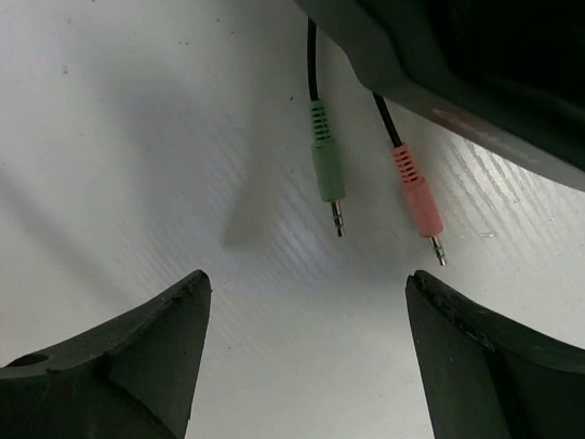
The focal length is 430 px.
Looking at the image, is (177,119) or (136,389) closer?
(136,389)

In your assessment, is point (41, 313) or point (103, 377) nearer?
point (103, 377)

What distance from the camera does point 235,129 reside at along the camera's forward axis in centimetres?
14.0

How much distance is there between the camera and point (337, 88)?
0.425 feet

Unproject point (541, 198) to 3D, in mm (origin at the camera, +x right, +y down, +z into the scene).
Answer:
(82, -7, 134)

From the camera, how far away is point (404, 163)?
0.439 ft

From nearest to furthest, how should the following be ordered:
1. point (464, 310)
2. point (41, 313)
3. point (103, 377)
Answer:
point (103, 377)
point (464, 310)
point (41, 313)

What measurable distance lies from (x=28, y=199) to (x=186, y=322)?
0.092 m

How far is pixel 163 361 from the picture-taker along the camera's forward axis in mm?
101

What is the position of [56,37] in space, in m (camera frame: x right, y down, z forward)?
(-0.075, -0.058, 0.136)

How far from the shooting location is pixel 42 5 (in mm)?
133

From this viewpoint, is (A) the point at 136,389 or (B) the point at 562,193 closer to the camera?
(A) the point at 136,389

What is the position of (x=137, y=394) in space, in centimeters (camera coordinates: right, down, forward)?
(-3.1, 3.5, 8.6)

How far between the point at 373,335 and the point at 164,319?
0.094m

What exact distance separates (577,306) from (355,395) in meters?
0.096

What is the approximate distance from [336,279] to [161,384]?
0.078 metres

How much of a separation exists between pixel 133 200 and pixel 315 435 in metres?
0.135

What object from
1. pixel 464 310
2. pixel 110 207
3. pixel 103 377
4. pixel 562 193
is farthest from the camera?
pixel 110 207

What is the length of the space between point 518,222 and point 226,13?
4.55 inches

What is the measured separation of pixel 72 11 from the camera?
132mm

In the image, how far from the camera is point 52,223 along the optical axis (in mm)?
167

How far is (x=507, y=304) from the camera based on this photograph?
0.153 m

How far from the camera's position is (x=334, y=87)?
0.425 feet
